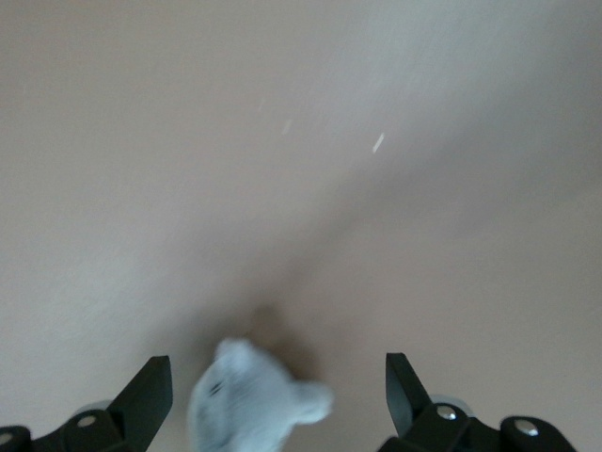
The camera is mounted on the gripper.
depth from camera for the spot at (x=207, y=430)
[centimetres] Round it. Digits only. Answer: 25
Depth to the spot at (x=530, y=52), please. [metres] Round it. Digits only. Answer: 0.26
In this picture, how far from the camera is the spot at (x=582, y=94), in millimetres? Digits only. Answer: 261
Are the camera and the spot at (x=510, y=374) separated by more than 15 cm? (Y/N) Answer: Y
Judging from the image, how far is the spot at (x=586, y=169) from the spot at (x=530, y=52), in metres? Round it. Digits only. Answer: 0.10
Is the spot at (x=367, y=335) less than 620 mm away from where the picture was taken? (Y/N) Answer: Y
